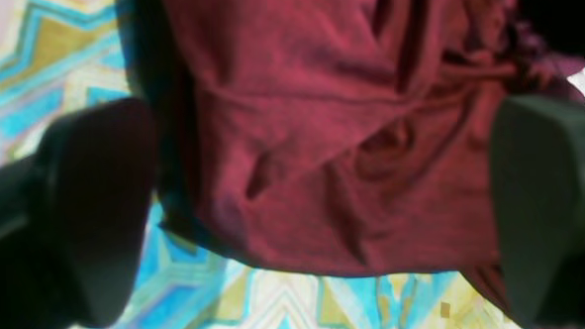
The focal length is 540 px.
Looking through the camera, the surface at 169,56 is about 197 mm away.
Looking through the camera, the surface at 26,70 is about 171 mm away.
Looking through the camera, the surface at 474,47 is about 288 mm away.
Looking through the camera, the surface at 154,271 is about 188 mm away.
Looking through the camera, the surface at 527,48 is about 304 mm away.
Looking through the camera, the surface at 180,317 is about 191 mm away.
